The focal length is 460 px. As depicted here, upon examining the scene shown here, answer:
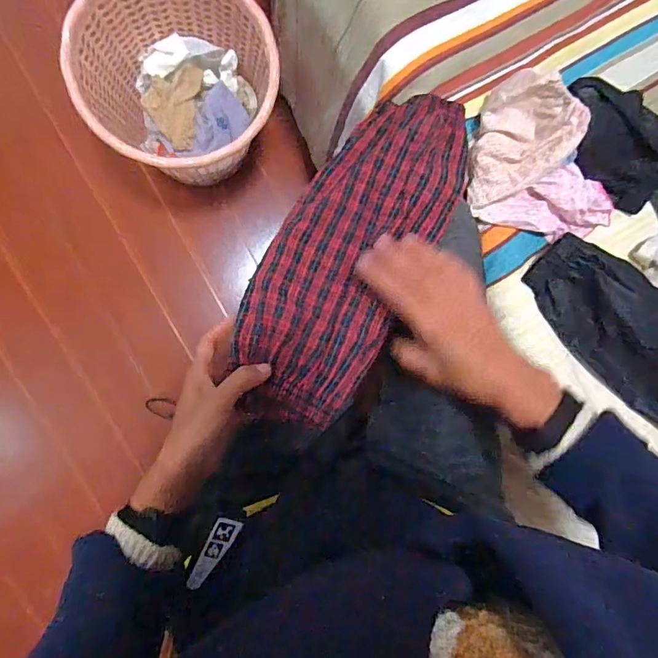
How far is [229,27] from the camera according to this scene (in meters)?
0.698

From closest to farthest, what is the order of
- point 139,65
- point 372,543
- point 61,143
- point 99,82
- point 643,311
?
point 372,543 → point 643,311 → point 99,82 → point 139,65 → point 61,143

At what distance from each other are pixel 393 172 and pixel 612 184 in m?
0.275

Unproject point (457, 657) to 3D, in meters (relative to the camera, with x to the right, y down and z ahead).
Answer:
(0.061, 0.158, 0.222)

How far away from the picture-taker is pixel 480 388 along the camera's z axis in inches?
15.12

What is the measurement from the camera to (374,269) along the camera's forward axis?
1.306 feet

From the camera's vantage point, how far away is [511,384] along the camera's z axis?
0.375m

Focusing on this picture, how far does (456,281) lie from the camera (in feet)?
1.325

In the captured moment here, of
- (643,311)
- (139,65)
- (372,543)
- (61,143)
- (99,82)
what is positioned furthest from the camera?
(61,143)

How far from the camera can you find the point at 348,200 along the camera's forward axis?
1.478 ft

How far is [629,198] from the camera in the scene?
543mm

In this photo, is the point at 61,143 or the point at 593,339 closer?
the point at 593,339

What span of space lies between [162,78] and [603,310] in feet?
2.362

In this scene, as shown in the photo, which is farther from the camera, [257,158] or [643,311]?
[257,158]

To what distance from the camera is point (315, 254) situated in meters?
0.444

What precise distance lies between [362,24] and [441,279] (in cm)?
32.5

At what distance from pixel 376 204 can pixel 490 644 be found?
1.194 ft

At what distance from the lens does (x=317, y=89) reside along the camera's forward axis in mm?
672

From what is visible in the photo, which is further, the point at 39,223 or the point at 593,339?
the point at 39,223

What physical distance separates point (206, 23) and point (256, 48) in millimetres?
106

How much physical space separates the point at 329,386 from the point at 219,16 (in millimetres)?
602

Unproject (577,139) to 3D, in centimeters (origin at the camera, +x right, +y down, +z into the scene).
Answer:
(24.6, -18.8, 45.9)

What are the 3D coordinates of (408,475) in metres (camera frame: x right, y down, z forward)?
(0.082, 0.150, 0.476)
